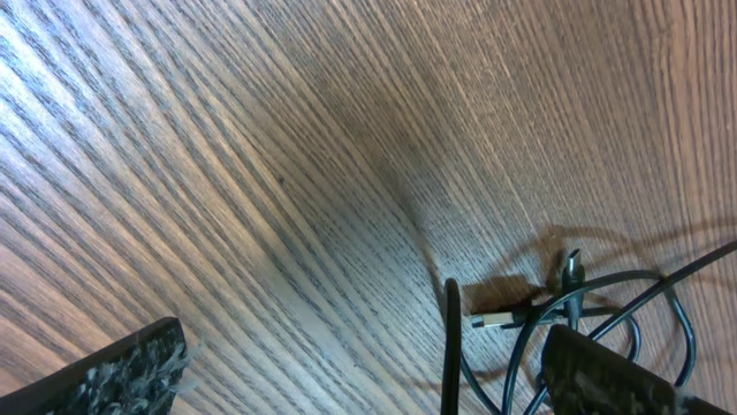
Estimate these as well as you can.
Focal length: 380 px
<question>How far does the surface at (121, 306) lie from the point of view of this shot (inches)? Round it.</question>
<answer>5 inches</answer>
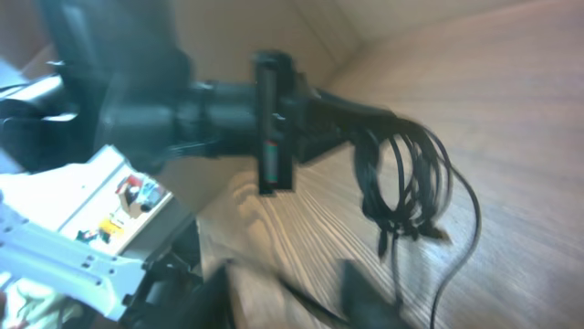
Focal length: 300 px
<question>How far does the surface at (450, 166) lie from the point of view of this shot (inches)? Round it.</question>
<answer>15 inches</answer>
